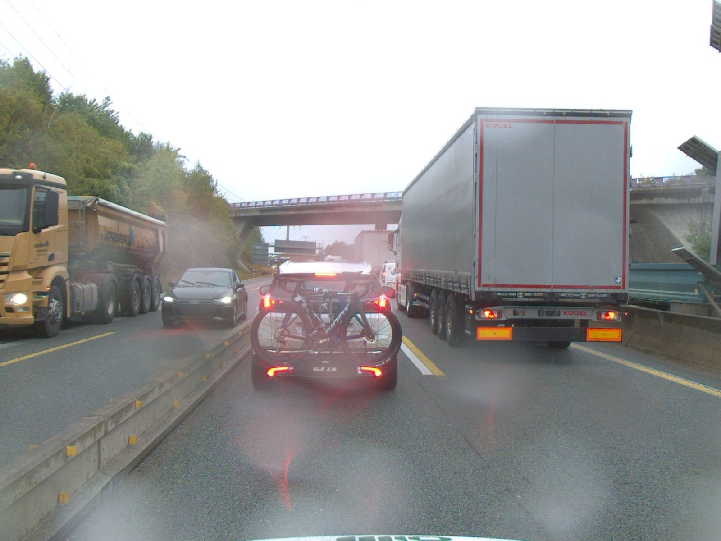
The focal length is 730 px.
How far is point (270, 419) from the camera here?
25.2 ft

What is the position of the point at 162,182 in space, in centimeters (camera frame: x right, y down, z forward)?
(-1653, -698, 6058)

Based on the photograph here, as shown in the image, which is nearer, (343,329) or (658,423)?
(658,423)

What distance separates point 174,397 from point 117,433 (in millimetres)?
1805

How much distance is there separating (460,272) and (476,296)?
1.74m

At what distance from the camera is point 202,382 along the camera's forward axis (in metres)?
8.10

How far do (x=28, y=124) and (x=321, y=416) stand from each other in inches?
1626

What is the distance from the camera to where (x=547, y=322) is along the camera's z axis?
14.2m

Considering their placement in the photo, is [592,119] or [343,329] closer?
[343,329]

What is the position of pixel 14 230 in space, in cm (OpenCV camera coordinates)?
(-708, -78, 1483)

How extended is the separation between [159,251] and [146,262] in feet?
1.75

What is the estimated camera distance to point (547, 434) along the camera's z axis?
268 inches

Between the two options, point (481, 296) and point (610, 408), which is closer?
point (610, 408)

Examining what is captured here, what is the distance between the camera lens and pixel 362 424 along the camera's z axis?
25.3 ft

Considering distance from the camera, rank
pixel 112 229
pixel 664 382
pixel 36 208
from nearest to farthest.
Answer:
pixel 664 382
pixel 36 208
pixel 112 229

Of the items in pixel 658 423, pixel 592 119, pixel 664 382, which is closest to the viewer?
pixel 658 423

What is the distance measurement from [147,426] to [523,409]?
4111 mm

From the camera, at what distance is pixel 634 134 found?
11.7 meters

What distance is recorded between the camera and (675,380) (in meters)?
10.3

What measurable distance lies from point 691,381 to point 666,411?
2537 millimetres

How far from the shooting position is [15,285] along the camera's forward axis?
48.6 feet

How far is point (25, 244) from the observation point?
14.8 m

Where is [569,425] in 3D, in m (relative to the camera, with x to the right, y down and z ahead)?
(2.06, 1.45, 7.20)
